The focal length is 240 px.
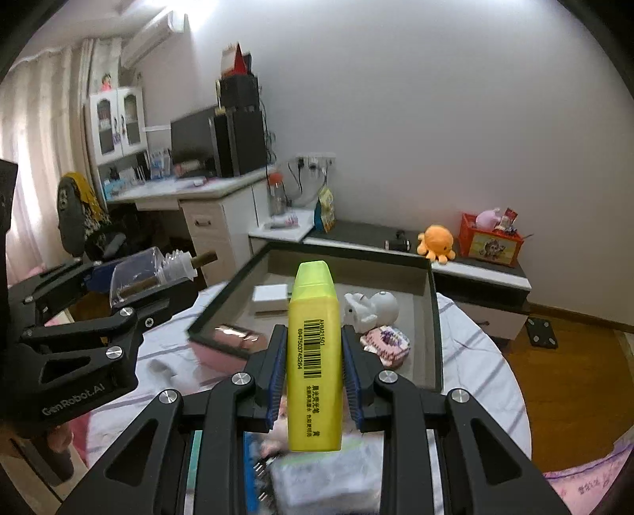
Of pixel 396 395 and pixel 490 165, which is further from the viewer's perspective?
pixel 490 165

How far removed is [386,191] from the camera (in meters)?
1.24

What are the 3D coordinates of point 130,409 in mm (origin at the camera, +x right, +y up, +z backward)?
(-223, -170, -201)

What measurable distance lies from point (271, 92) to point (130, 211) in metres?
1.41

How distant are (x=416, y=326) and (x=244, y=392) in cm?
29.0

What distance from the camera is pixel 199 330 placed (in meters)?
0.27

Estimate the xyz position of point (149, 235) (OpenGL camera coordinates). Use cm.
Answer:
(-127.8, 28.9, -161.2)

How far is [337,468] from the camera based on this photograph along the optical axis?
14.6cm

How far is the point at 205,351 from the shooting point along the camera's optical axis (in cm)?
25.2

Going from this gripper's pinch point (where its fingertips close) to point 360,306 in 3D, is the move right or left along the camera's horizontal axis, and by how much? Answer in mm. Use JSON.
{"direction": "right", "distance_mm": 56}

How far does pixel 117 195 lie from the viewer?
149.4 centimetres

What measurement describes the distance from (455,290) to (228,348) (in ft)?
3.48

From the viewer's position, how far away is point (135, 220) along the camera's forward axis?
1541 mm

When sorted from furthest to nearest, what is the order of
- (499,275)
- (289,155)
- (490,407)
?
(289,155) > (499,275) > (490,407)

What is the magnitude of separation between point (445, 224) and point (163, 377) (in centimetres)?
138.3

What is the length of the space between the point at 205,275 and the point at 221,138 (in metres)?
0.79

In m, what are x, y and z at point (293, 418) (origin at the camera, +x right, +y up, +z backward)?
(-0.007, -0.060, -0.087)

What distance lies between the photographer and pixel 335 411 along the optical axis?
89mm

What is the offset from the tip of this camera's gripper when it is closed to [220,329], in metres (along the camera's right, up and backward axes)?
(-0.107, -0.030, -0.137)

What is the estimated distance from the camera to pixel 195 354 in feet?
0.88

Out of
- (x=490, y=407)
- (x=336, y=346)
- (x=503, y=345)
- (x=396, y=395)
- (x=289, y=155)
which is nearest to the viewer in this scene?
(x=396, y=395)

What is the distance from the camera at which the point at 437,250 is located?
99.9cm

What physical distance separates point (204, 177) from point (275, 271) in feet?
3.94

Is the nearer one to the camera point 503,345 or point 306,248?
point 306,248

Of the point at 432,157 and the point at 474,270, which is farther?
the point at 432,157

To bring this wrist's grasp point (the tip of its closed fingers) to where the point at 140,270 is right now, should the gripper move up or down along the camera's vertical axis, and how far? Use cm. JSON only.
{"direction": "up", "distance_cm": 3.7}

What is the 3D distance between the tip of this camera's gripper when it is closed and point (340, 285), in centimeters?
27.1
